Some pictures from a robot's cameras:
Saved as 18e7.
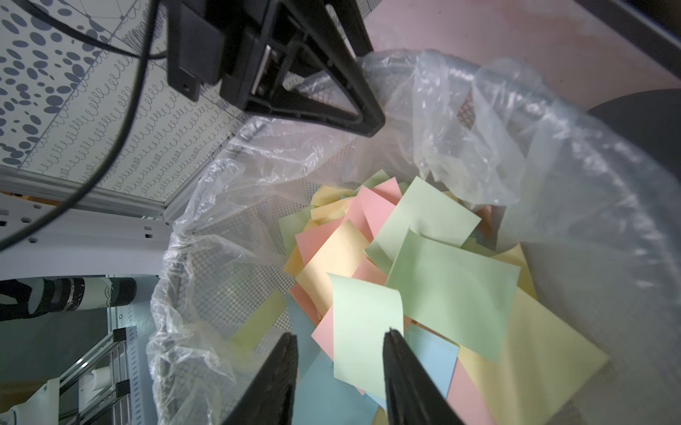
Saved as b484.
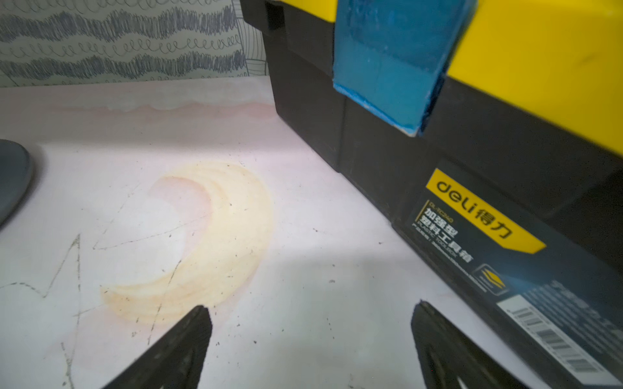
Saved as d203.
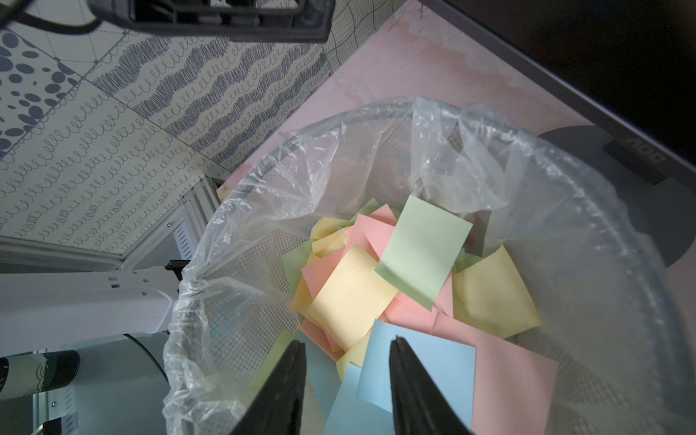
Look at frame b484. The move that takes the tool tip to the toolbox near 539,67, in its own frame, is three inches right, four inches up and zero inches forward.
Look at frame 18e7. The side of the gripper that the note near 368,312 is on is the right.
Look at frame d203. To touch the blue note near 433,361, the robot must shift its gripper two inches right, three inches down and two inches forward.
